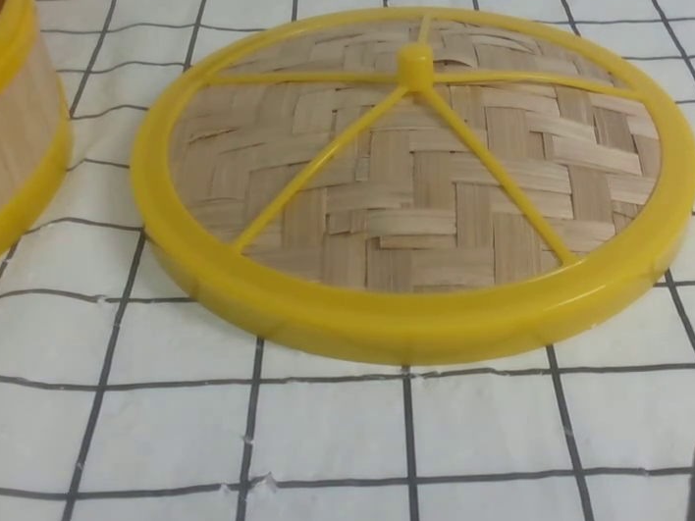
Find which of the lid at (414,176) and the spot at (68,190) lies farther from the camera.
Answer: the spot at (68,190)
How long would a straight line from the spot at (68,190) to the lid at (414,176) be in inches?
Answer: 5.9 inches
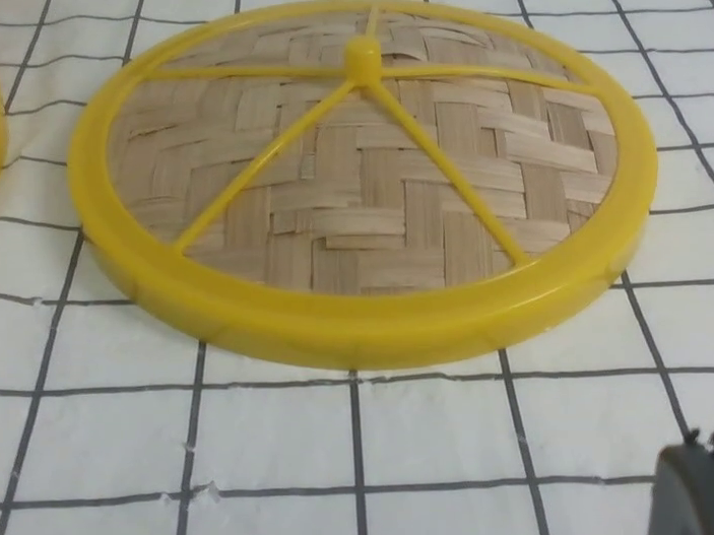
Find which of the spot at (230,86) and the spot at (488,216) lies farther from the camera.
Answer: the spot at (230,86)
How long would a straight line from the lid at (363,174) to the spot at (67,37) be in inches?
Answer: 8.4 inches
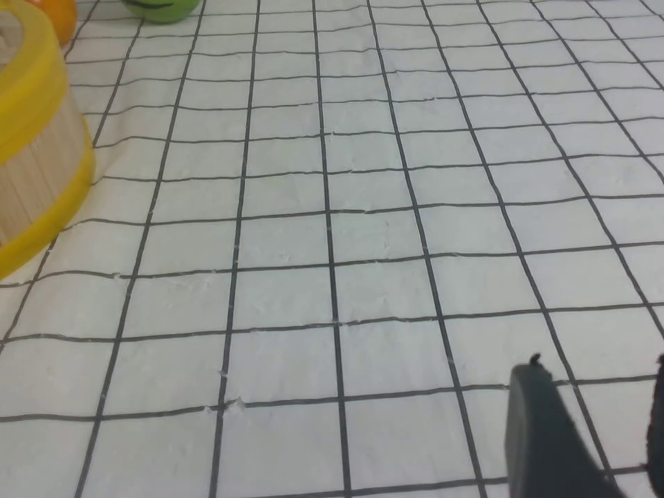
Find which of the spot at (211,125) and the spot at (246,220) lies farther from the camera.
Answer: the spot at (211,125)
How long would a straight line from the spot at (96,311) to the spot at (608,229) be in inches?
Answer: 10.4 inches
